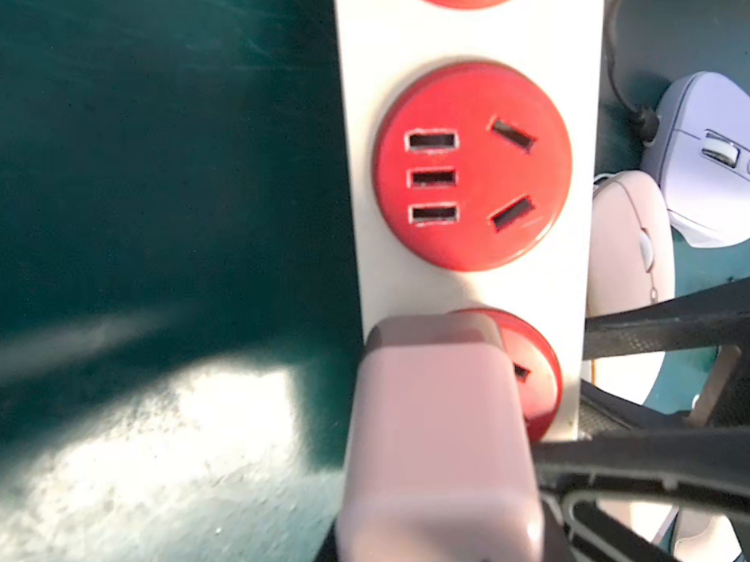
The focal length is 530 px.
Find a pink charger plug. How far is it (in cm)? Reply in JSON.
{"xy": [443, 475], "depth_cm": 6.6}
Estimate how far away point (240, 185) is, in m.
0.105
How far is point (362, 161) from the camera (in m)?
0.091
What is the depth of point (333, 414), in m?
0.134
